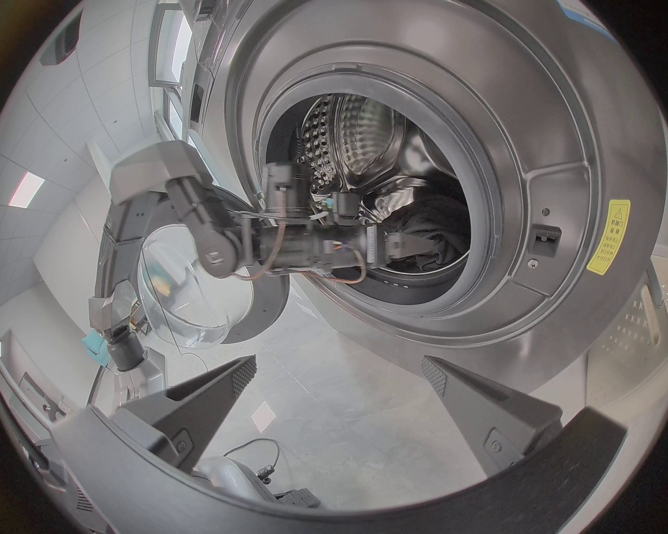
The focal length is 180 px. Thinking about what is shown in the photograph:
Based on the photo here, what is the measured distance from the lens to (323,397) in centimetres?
47.8

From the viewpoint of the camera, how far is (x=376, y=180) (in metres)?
0.45

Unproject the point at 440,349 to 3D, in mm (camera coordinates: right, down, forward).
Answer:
(167, 133, 246)

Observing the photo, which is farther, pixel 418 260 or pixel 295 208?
pixel 418 260

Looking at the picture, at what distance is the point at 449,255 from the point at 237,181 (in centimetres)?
39.5

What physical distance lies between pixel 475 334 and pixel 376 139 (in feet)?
1.43

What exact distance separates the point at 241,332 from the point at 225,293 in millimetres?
178

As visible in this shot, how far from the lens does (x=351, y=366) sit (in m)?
0.53

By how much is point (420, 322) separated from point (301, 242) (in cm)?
20.2

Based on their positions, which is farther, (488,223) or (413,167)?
(413,167)

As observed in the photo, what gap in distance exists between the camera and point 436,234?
259mm

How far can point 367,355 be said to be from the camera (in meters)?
0.54

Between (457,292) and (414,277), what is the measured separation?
4.86 inches

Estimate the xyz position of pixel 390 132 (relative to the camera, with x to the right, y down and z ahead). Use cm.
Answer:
(12.2, -29.1, 32.9)

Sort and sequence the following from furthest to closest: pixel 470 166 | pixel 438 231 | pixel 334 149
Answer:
pixel 334 149
pixel 438 231
pixel 470 166

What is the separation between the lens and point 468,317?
0.553 ft

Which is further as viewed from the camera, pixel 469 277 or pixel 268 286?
pixel 268 286

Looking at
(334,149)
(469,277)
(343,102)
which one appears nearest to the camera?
(469,277)

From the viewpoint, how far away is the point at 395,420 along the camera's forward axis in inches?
14.02

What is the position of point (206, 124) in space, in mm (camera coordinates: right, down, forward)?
(-225, -249, 222)

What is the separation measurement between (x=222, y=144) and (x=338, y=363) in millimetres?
649

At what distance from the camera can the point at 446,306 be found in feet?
0.60

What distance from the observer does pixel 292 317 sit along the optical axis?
821 millimetres
